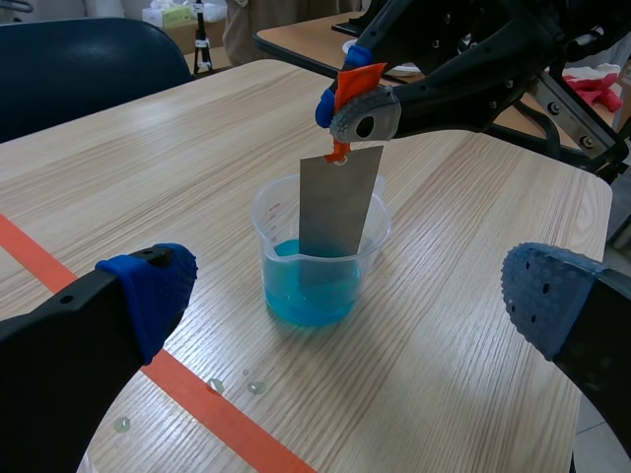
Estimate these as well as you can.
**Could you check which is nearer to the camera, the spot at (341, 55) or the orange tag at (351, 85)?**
orange tag at (351, 85)

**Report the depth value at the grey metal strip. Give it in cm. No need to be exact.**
22

